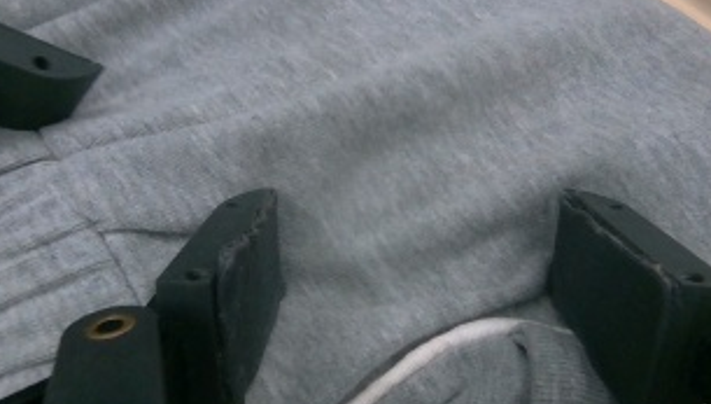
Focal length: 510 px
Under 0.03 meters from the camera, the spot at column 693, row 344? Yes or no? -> No
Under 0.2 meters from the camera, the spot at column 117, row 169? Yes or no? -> Yes
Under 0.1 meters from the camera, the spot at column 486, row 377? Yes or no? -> Yes
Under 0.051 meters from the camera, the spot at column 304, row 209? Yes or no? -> No
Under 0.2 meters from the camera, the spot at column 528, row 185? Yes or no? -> Yes
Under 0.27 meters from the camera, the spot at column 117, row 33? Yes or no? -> Yes
